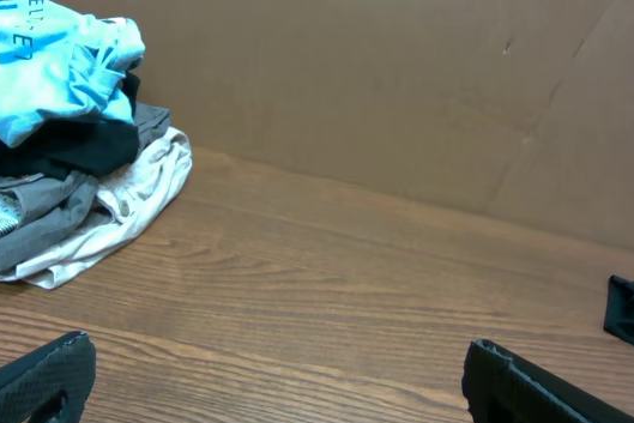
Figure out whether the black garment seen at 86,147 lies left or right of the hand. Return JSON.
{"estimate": "left"}
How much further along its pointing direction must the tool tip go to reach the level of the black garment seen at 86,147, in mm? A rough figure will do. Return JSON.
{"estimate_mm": 251}
